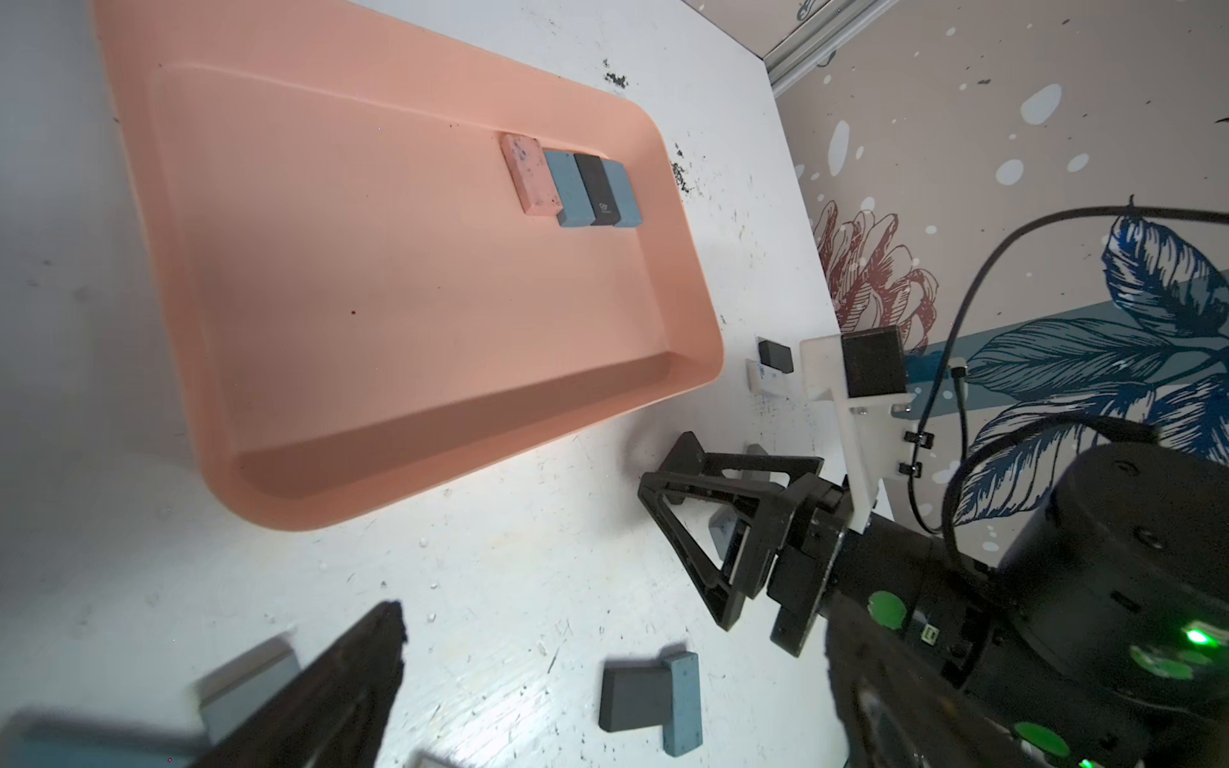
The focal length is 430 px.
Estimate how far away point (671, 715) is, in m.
0.24
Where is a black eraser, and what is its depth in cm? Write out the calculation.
Pixel: (591, 166)
Edges: (589, 155), (608, 225)
Span in the image = √((608 - 589)² + (225 - 155)²) = 73 px
Actual span ≈ 4.8 cm
Distance = focal length × actual span / span in the image = 430 × 4.8 / 73 = 28.3 cm
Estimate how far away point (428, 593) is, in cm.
18.5
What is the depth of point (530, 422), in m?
0.23
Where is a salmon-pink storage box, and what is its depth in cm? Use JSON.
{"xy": [403, 331], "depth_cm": 20.0}
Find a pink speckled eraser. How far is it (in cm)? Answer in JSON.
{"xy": [522, 150], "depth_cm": 25.9}
